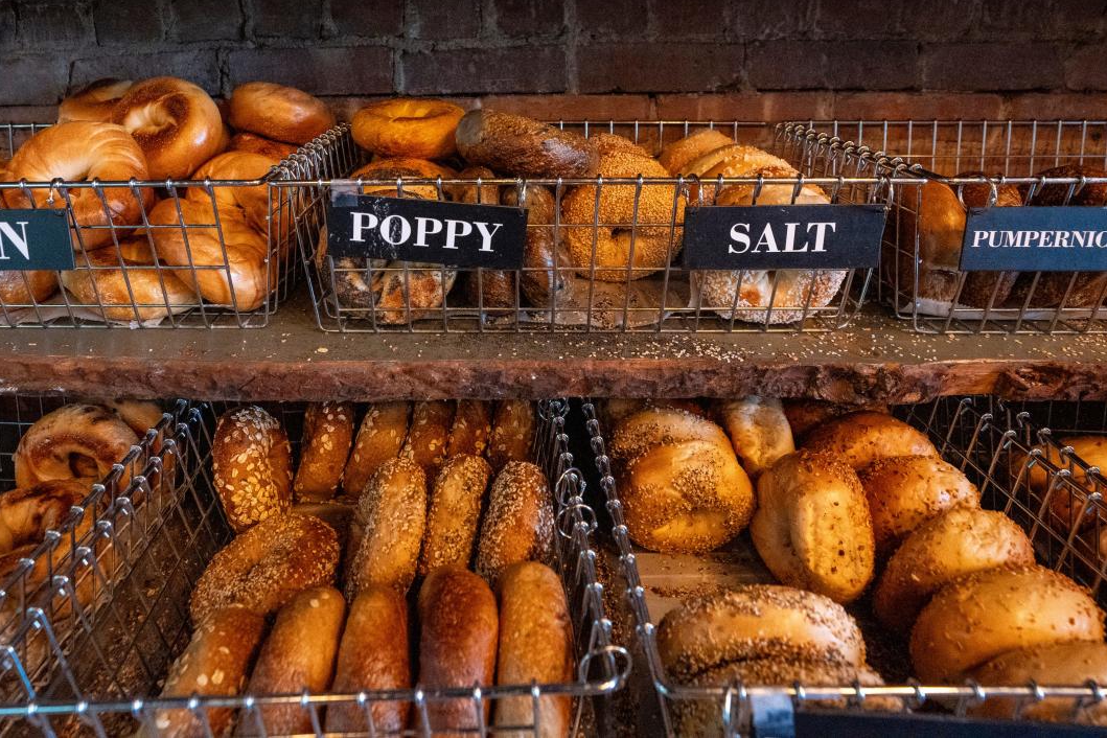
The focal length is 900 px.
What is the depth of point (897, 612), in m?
0.550
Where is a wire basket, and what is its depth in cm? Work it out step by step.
Pixel: (584, 241)
Opposite edges: (303, 262), (880, 200)
Span in the image = sqrt((880 - 303)**2 + (262 - 200)**2) = 580 px
Actual span ~ 39.5 cm
Depth = focal length * actual span / span in the image = 900 * 39.5 / 580 = 61.3 cm
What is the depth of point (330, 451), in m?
0.664
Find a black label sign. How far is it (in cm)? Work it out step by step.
Pixel: (781, 237)
Opposite edges: (683, 239), (880, 234)
Span in the image = sqrt((880 - 683)**2 + (239 - 234)**2) = 197 px
Actual span ~ 12.0 cm
Depth = focal length * actual span / span in the image = 900 * 12.0 / 197 = 54.8 cm
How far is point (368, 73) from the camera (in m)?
0.853
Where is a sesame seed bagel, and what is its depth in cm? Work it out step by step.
Pixel: (757, 629)
Opposite edges: (655, 635), (855, 624)
Span in the image = sqrt((855 - 655)**2 + (635 - 624)**2) = 200 px
Actual span ~ 10.7 cm
Depth = focal length * actual span / span in the image = 900 * 10.7 / 200 = 48.1 cm
